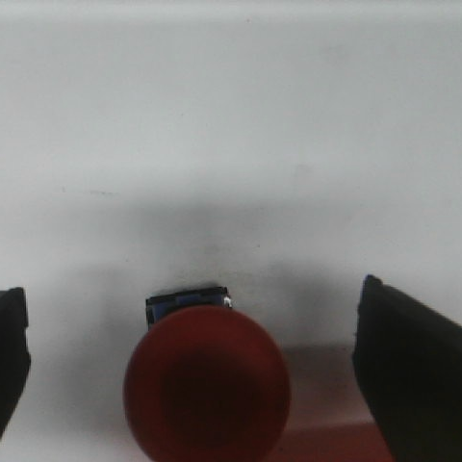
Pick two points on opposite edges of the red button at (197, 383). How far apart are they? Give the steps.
Real size ≈ 3.9 cm
Edge pixels: (125, 383), (288, 383)
Size in the image = 288 − 125 = 163 px
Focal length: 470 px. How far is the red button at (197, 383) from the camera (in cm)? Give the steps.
Depth = focal length × real size / size in the image = 470 × 3.9 / 163 = 11.2 cm
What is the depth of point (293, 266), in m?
0.192
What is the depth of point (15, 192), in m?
0.188
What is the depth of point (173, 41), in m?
0.201
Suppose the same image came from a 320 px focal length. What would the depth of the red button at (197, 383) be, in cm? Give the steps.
Depth = focal length × real size / size in the image = 320 × 3.9 / 163 = 7.7 cm
